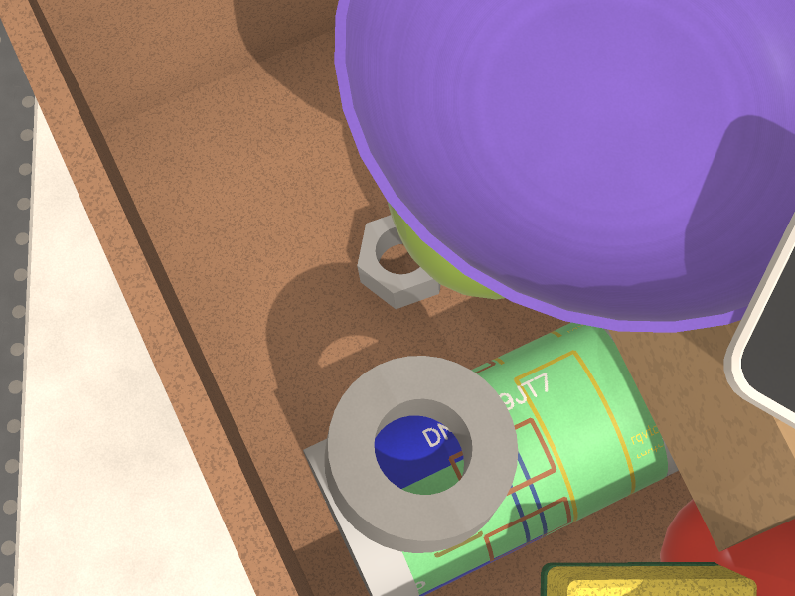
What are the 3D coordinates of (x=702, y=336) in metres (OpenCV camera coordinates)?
(0.092, 0.012, 0.455)

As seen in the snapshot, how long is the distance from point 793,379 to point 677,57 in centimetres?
12.1

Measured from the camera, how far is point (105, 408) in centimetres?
59.6

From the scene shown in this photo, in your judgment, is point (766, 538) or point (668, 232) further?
point (766, 538)

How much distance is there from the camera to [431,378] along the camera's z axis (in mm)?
497

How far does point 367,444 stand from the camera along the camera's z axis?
1.597 ft

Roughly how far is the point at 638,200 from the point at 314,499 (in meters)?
0.20

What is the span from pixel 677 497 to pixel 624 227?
0.16m

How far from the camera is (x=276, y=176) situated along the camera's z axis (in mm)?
627

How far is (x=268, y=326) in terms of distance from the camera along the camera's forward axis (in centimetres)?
60.2

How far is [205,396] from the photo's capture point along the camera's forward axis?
0.36 meters

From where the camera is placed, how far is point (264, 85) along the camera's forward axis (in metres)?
0.64

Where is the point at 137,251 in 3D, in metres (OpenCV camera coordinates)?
(-0.065, -0.012, 0.378)

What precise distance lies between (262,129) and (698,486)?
251 mm

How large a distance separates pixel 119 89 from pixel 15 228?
73.5cm

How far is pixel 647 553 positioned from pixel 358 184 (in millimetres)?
190

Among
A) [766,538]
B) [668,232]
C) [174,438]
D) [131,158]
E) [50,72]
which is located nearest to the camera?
[50,72]

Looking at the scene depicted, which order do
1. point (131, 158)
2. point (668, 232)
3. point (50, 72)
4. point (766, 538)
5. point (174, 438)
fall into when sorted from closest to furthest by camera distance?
point (50, 72), point (668, 232), point (766, 538), point (174, 438), point (131, 158)

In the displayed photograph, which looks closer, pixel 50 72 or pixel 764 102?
pixel 50 72

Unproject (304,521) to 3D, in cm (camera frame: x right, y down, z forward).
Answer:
(-3.5, 8.5, 57.1)

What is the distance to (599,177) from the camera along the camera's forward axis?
44.9 cm

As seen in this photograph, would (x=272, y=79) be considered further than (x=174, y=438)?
Yes

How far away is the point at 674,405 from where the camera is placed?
48.4cm
